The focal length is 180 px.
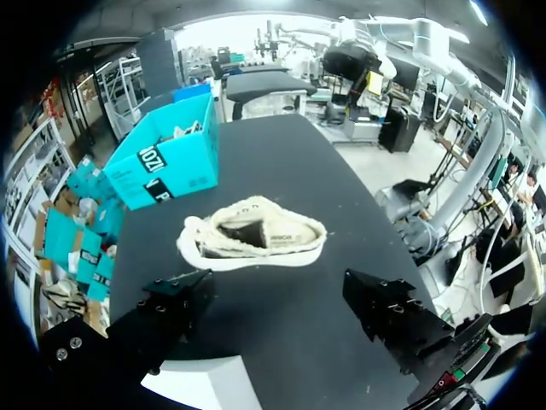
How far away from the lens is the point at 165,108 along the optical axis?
1.717 ft

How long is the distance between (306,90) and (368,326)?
4.764 feet

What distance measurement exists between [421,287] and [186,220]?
0.468 m

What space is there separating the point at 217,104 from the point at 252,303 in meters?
1.345

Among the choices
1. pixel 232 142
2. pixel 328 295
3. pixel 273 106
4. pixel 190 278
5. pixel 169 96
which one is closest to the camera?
pixel 190 278

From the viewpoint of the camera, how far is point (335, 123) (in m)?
2.080

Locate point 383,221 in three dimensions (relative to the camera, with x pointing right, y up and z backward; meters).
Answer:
(0.244, -0.027, -0.367)

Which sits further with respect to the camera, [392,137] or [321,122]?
[321,122]

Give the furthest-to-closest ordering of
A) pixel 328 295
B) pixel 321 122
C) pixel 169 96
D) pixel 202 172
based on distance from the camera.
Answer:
pixel 321 122
pixel 169 96
pixel 202 172
pixel 328 295

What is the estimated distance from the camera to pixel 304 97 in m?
1.219

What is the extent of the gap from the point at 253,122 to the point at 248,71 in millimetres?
2027

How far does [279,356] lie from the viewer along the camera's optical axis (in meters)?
0.211

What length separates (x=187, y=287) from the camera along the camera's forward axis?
0.241ft

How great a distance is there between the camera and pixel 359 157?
68.91 inches

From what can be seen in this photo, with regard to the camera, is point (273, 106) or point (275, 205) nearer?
point (275, 205)

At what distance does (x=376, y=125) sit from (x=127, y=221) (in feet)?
7.634

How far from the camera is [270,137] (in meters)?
0.594

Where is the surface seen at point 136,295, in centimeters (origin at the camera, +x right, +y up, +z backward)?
(-29.5, -17.7, -25.6)

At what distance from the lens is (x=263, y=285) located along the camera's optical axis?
0.289 metres

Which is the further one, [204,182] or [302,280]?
[204,182]

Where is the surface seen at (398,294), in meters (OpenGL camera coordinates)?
(0.054, -0.038, -0.061)

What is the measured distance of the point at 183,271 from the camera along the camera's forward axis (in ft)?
0.986

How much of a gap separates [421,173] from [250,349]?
7.914ft
